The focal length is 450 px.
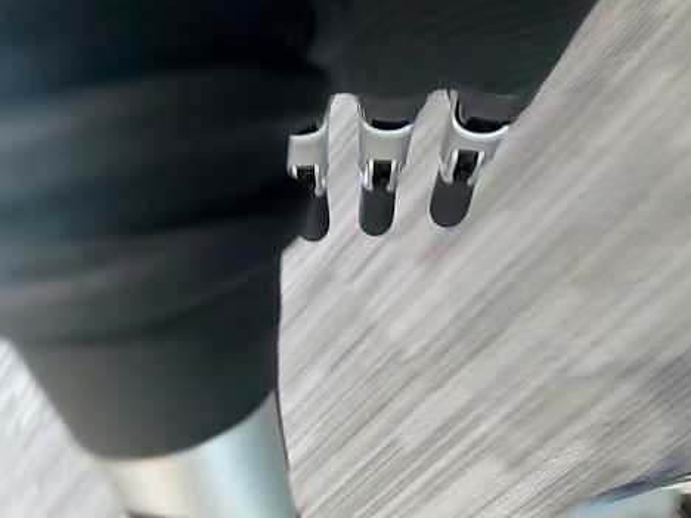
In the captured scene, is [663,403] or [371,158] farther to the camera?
[663,403]

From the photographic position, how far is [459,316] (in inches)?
23.73

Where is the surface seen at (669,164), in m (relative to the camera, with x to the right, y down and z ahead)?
(0.358, -0.104, 0.501)

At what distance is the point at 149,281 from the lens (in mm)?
54

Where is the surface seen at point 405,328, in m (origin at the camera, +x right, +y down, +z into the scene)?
(0.086, 0.101, 0.642)

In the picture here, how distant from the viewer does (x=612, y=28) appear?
0.56 metres

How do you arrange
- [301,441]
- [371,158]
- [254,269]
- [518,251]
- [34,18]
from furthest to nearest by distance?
[301,441]
[518,251]
[371,158]
[254,269]
[34,18]

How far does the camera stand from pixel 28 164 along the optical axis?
4.5cm

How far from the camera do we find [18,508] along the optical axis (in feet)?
3.93

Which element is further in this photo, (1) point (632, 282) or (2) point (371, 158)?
(1) point (632, 282)

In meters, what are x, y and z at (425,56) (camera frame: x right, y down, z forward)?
(0.012, -0.031, 0.070)

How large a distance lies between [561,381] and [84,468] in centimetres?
108.4

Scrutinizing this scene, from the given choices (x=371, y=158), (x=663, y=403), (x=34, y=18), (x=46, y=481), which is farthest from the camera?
(x=46, y=481)

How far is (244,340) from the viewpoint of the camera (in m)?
0.06

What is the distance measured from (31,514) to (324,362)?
1.05m

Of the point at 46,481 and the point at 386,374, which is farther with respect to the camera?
the point at 46,481

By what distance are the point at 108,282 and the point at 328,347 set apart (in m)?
0.67

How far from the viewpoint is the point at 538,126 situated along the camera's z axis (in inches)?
23.01

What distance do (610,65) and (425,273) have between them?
33.7 centimetres

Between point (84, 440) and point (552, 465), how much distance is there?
579 millimetres

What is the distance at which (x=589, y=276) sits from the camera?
52.8 centimetres

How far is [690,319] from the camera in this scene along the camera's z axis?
1.554 feet
